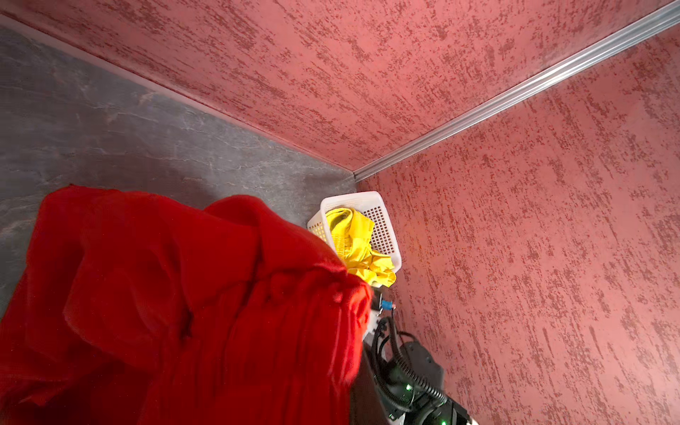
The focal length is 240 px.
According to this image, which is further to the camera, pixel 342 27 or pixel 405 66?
pixel 405 66

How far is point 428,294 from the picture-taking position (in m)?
0.80

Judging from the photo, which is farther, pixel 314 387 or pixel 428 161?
pixel 428 161

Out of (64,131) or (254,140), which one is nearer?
(64,131)

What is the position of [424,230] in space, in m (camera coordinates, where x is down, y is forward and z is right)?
(0.063, 0.835, 0.302)

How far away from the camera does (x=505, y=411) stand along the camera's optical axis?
0.63 metres

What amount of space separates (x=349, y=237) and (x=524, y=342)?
52.7cm

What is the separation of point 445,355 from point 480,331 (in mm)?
131

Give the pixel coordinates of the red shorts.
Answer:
(165, 312)

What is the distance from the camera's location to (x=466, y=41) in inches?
20.24

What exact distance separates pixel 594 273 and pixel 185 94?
1.02 m

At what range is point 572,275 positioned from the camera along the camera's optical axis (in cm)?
58.9

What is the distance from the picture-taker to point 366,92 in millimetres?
606

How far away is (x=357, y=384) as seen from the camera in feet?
0.23

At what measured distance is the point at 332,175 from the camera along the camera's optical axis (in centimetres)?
86.4

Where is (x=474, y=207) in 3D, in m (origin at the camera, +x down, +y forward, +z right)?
(-0.009, 0.744, 0.427)

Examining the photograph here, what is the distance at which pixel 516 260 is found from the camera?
661mm

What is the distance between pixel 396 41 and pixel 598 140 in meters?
0.56
